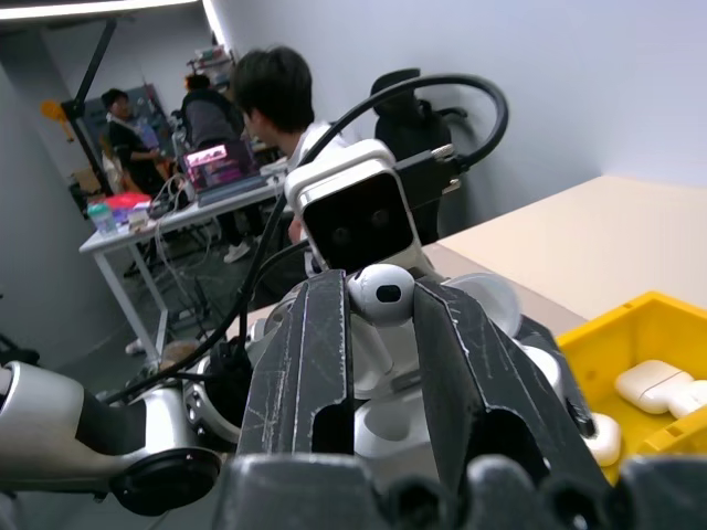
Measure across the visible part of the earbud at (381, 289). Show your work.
True size: about 1.4 cm
Endpoints: (381, 264), (381, 326)
Size in the image = 326 - 264 = 62 px
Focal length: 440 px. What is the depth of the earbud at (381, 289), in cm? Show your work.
Depth = focal length * true size / size in the image = 440 * 1.4 / 62 = 9.9 cm
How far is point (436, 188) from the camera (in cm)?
18.8
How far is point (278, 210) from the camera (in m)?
0.239
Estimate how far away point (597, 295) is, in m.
0.503
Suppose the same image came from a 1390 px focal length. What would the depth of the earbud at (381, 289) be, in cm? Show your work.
Depth = focal length * true size / size in the image = 1390 * 1.4 / 62 = 31.4 cm
